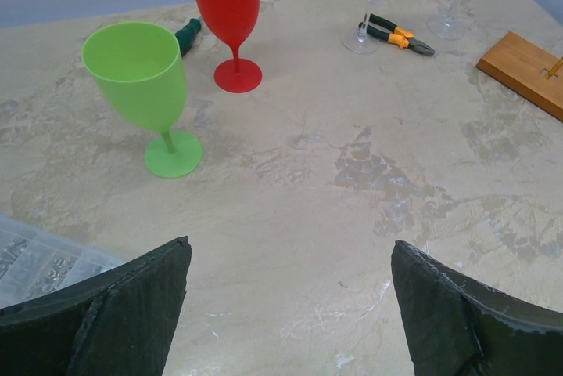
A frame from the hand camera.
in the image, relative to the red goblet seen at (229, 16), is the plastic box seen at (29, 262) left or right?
left
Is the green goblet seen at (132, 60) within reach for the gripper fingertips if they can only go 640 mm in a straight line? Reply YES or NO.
YES
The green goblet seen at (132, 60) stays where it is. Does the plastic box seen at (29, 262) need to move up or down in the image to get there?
up
